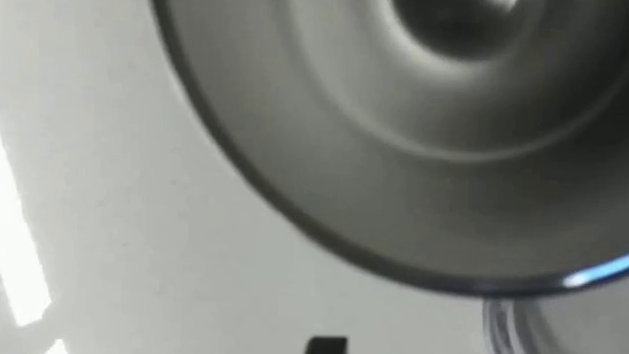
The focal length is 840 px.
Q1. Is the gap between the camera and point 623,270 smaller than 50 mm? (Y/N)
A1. N

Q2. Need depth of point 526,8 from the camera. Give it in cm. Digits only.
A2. 17.9

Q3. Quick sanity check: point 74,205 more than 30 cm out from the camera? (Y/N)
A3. N

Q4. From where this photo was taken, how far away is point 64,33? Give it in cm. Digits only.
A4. 21.3

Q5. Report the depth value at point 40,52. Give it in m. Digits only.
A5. 0.215

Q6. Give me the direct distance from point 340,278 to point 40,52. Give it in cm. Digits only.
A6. 9.0

